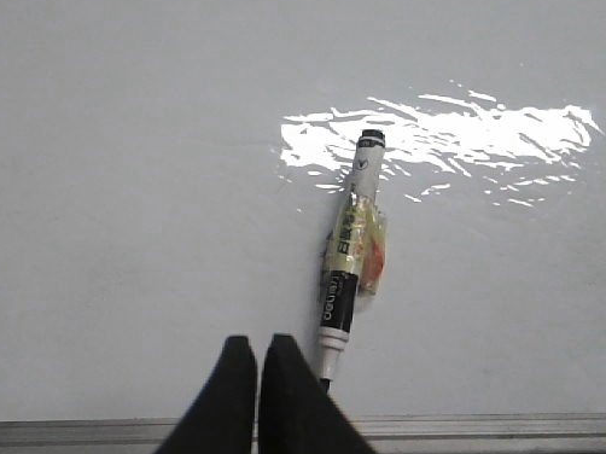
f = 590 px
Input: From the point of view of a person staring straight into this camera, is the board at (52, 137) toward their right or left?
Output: right
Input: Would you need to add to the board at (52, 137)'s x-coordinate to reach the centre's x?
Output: yes
